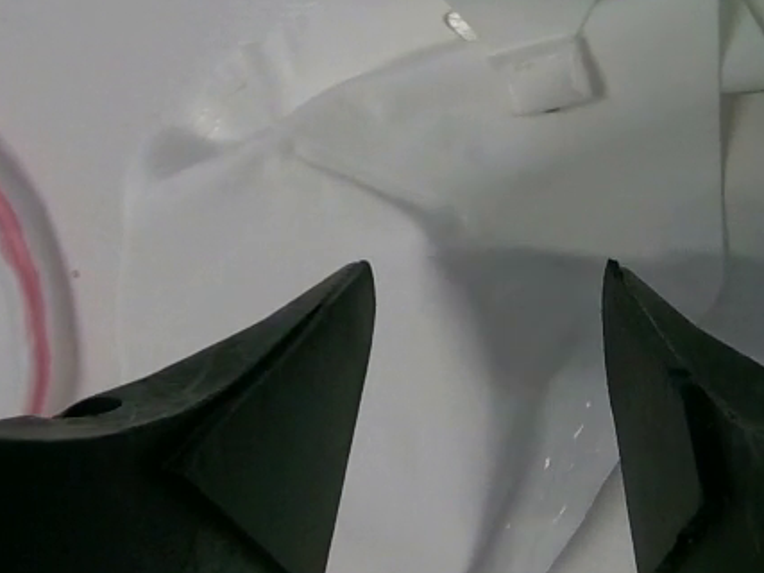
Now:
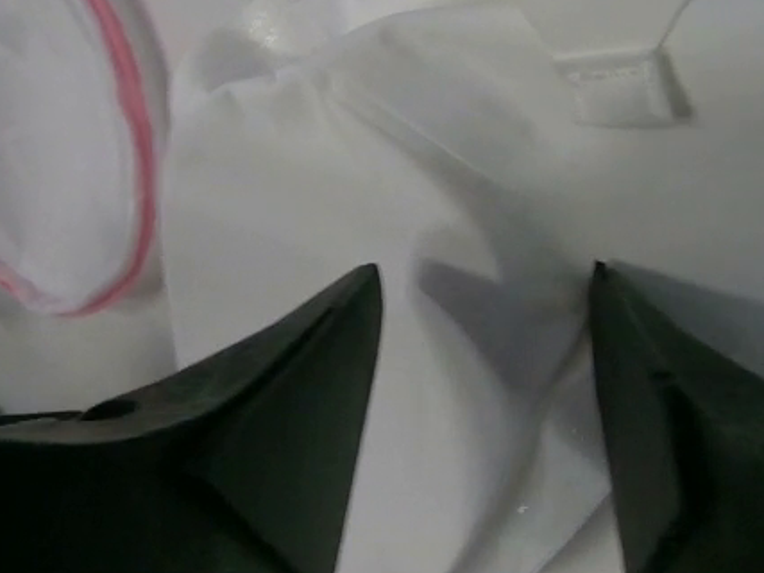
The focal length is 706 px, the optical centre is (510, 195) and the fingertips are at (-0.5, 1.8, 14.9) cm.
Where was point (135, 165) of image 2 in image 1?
[25, 313]
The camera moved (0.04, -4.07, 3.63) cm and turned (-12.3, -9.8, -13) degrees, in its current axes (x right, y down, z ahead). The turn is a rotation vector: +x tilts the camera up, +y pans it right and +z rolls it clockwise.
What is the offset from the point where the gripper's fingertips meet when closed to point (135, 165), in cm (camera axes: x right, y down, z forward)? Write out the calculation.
In image 1: (25, 313)
Lens distortion: small
Corrected for the turn = (25, 313) rotated by (12.3, 9.8, 13) degrees = (188, 69)
Shift in y = 69 - 165 = -96 px
Pixels from centre = 69 - 195 = -126 px
Depth = (focal length * move down - pixels from centre * move ahead) / shift = (706 * (-4.07) - (-126) * 3.63) / (-96) = (-2873.42 - (-457.38)) / (-96) = -2416.04 / (-96) = 25.2 cm
Right of the camera ~ -13.6 cm
Down from the camera ~ -1.1 cm
Offset = (right, down, depth) - fingertips = (-13.6, -1.1, 25.2) - (-0.5, 1.8, 14.9) = (-13.1, -2.9, 10.3) cm
Between the fingers? no
